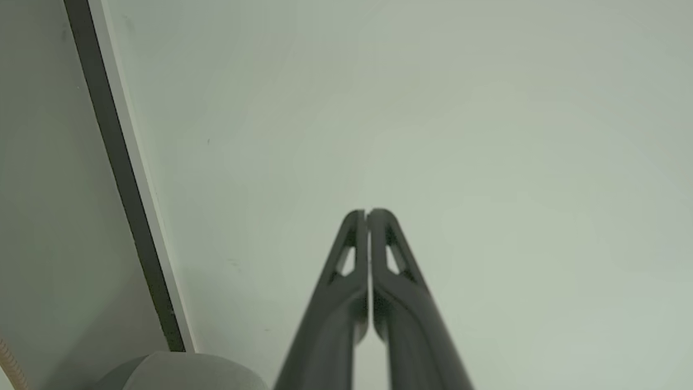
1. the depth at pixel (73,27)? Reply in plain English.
Maybe 66.2 cm.
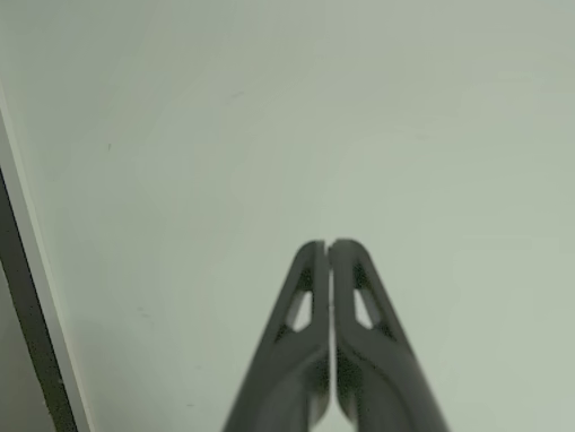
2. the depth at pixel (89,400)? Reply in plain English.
Maybe 98.4 cm.
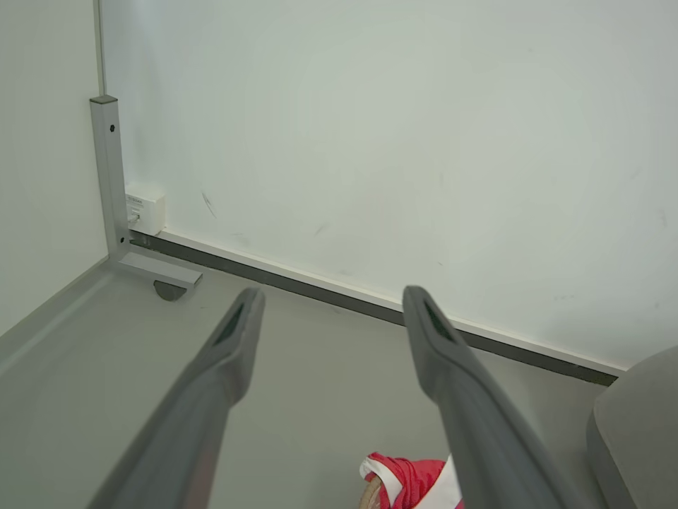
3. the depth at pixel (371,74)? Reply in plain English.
Maybe 61.6 cm.
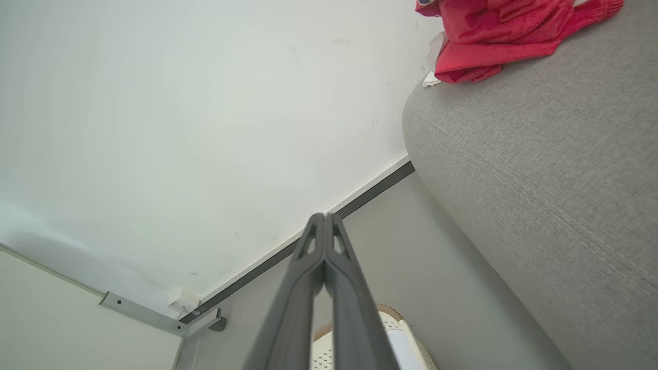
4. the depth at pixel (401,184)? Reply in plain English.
Maybe 81.0 cm.
